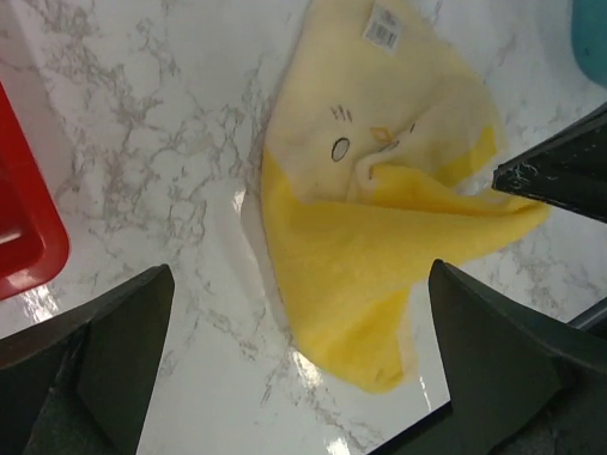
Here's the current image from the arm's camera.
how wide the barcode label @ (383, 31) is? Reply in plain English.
To fit around the barcode label @ (383, 31), the fingers should spread 0.032 meters.
